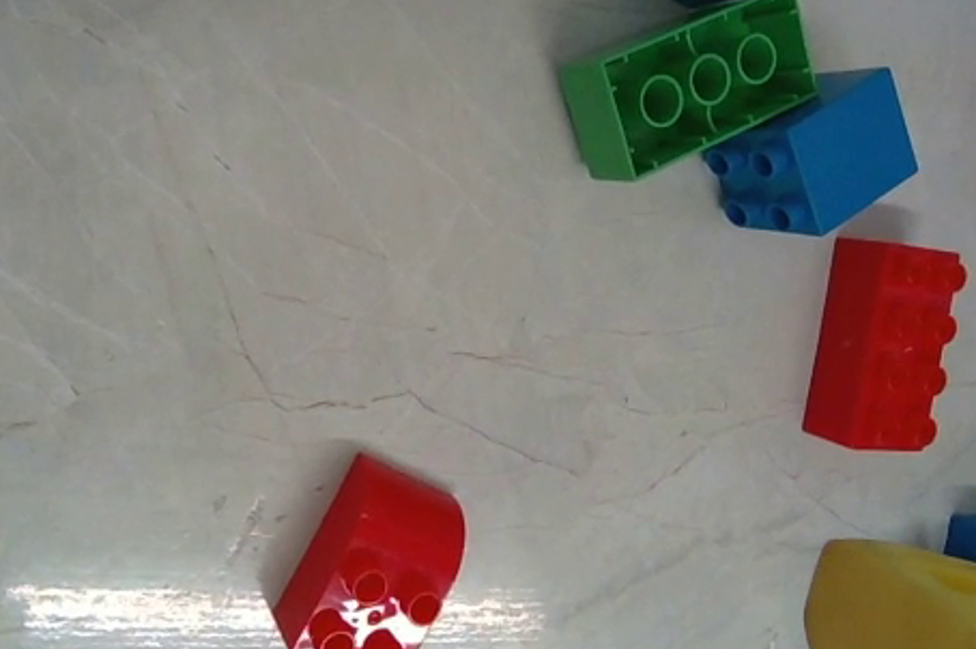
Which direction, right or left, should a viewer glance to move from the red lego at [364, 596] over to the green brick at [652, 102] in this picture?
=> right
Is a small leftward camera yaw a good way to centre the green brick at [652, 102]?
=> no
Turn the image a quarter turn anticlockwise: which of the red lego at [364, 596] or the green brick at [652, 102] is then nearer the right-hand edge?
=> the red lego
